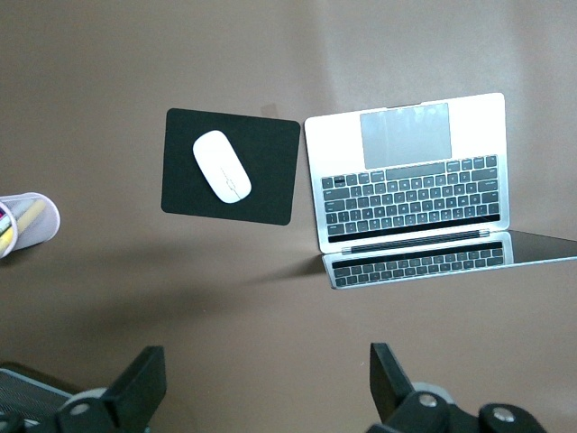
<question>If the hand sits mid-frame, which side of it, left or right, has less room to spare because of the trackpad?</question>
<answer>right</answer>
<question>Suppose the image were accidentally flipped top-to-bottom. On which side of centre would the trackpad then be, right or left?</question>
<answer>right</answer>
<question>To centre the silver-grey laptop in a zoomed-in view, which direction should the image itself be dragged, right or left?</question>
<answer>left</answer>
